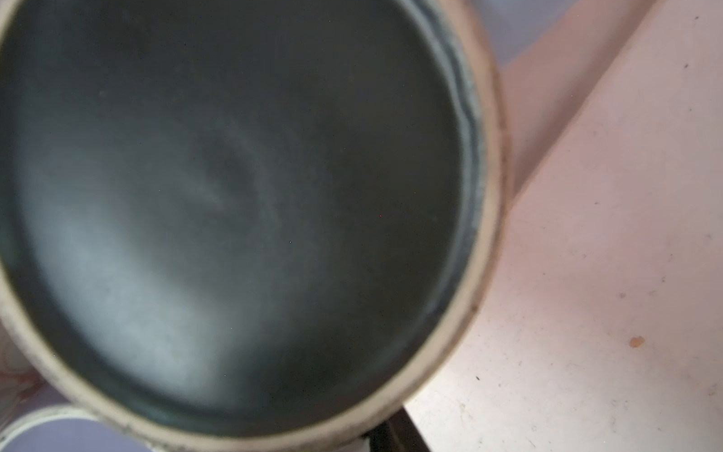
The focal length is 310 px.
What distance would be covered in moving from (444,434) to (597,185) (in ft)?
0.51

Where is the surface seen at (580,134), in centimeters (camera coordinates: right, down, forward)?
(11.2, -4.6, 17.8)

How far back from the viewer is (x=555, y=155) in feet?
0.58

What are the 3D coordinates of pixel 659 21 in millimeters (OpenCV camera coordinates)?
(147, -96, 175)

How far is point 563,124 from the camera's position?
0.571ft

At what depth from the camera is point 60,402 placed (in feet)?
0.26

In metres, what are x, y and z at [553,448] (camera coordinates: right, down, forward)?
(0.108, 0.120, 0.201)

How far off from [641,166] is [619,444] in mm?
148

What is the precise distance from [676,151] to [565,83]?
68mm

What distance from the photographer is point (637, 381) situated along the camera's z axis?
20.1 cm

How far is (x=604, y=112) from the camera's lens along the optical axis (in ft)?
0.58

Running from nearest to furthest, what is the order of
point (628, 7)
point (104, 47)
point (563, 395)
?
1. point (104, 47)
2. point (628, 7)
3. point (563, 395)

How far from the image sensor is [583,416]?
20.0cm

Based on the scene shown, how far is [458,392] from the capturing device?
7.48 inches

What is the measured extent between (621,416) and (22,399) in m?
0.29

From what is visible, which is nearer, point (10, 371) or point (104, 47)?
point (104, 47)

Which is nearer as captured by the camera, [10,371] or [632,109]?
[10,371]

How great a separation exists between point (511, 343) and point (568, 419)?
0.05m

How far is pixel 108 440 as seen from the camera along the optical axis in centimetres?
8.1

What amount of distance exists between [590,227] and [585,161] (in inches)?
1.32

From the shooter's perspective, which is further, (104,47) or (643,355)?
(643,355)

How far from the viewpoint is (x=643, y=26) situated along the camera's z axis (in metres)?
0.17

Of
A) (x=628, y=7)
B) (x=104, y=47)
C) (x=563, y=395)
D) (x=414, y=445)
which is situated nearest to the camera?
(x=104, y=47)
